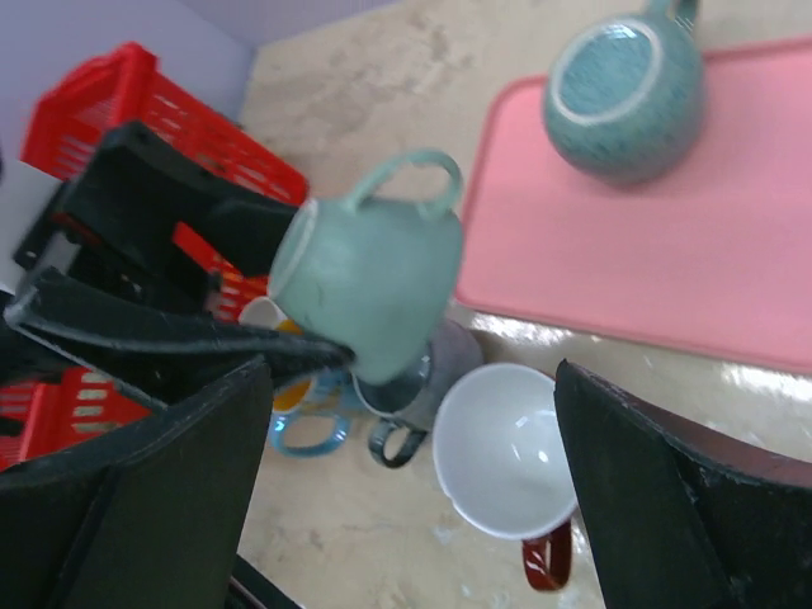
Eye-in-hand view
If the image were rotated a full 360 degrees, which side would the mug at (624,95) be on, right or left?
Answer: right
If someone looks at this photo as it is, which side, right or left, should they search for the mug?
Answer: right
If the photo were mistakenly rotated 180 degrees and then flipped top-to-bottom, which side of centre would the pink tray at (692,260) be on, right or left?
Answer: left
